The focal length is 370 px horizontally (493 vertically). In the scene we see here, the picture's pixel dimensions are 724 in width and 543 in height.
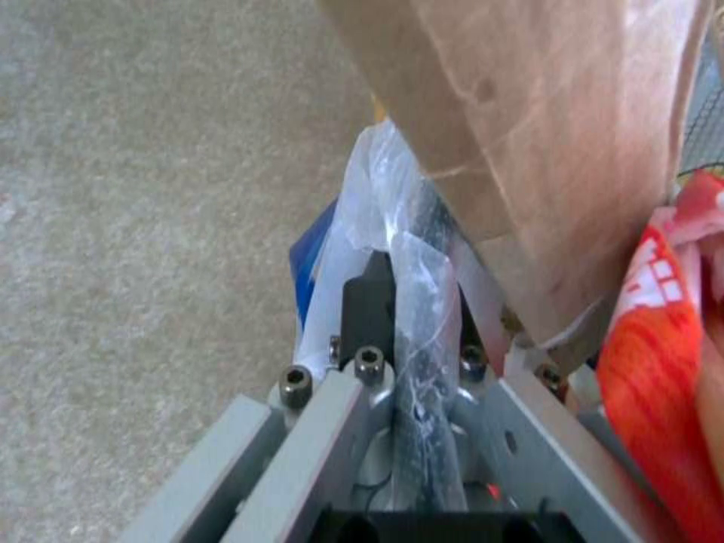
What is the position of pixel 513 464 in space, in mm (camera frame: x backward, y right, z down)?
(-88, 37, 34)

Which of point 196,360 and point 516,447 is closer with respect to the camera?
point 516,447

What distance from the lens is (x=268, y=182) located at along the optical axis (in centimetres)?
47.7

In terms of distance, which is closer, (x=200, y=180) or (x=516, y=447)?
(x=516, y=447)

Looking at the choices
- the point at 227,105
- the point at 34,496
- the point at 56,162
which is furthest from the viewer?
the point at 227,105

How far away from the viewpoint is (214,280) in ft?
1.371

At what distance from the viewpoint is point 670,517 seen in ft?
0.211

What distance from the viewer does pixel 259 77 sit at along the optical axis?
513mm

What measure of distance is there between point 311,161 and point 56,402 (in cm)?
34.3

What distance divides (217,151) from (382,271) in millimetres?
400

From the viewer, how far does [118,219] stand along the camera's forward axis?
39.6cm

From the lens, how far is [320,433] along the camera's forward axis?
0.252ft

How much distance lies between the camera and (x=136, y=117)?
43.3 centimetres

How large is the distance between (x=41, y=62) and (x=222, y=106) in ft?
0.628

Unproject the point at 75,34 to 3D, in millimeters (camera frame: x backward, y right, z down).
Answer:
(-430, -337, -214)

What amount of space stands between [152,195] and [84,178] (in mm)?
67

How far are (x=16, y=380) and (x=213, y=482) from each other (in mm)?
385

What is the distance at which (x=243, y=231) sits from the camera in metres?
0.446

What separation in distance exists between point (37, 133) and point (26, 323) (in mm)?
156

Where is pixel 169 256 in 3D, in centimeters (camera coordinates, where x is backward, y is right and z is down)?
(-40.6, -21.2, -1.5)

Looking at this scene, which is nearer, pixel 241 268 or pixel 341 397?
pixel 341 397

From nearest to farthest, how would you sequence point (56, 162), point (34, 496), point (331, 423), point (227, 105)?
point (331, 423) → point (34, 496) → point (56, 162) → point (227, 105)

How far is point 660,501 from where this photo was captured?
0.066 meters
